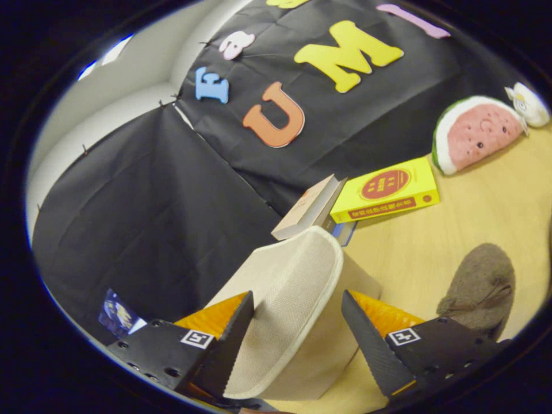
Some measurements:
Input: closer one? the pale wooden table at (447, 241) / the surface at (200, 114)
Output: The pale wooden table at (447, 241) is closest.
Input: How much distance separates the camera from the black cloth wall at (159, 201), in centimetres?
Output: I'd estimate 90.6 cm.
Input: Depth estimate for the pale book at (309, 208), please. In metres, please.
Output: Approximately 0.494 m.
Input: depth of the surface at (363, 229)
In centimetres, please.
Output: Estimated at 41.5 cm.
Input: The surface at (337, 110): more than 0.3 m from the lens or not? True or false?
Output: True
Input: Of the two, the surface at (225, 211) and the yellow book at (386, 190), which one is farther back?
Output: The surface at (225, 211), I'd say.
